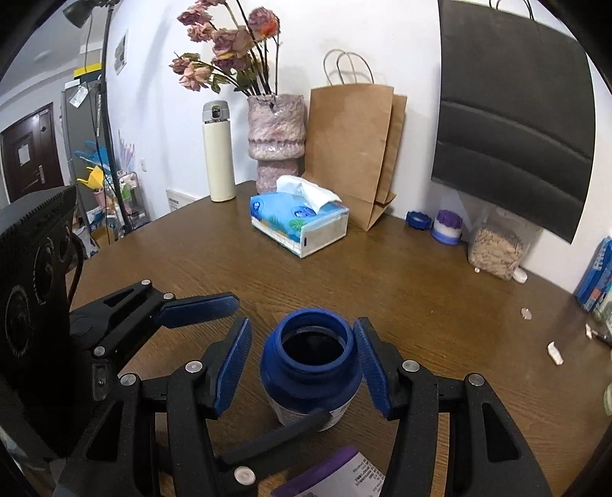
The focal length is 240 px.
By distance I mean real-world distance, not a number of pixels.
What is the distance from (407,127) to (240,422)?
1.691ft

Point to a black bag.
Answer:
[513, 115]

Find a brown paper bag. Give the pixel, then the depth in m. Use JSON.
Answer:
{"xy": [352, 145], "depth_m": 0.384}

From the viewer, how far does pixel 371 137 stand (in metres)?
0.353

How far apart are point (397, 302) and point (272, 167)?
390 mm

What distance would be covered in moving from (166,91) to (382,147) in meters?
1.056

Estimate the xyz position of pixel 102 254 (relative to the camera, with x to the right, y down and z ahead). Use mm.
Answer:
(-405, -10, 349)

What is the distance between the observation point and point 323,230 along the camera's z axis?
34.2cm

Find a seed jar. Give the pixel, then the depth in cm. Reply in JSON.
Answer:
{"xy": [495, 249], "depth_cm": 29.0}

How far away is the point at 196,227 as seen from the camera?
42.4 centimetres

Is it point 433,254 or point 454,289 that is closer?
point 454,289

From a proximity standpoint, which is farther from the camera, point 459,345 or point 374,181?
point 374,181

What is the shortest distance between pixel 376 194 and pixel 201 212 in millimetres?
369

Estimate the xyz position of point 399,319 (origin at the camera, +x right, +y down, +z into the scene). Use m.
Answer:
(0.112, 0.070, 0.249)

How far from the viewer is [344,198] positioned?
16.83 inches

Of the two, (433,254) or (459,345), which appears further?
(433,254)

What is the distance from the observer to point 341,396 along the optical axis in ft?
0.352

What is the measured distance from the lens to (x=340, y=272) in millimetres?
318

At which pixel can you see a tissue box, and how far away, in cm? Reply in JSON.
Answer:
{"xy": [298, 222], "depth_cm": 31.9}

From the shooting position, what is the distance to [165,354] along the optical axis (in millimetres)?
202

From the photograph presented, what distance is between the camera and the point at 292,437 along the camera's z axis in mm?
73

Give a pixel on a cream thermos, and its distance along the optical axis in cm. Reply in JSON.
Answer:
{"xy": [219, 153], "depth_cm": 46.4}
